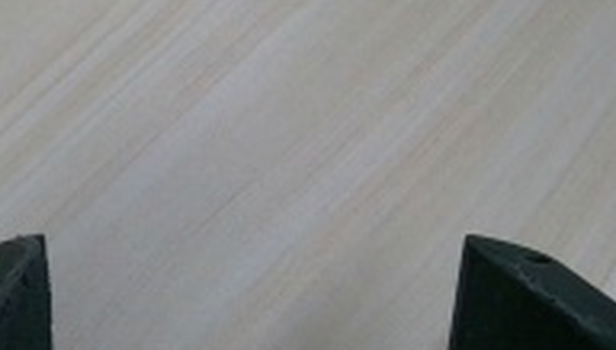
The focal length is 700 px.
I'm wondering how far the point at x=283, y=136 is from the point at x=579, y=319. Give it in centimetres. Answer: about 11.0 cm
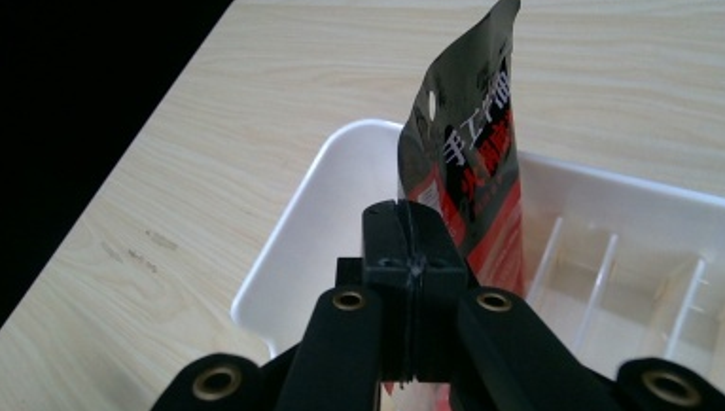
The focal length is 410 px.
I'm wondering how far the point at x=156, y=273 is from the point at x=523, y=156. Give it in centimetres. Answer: about 32.5 cm
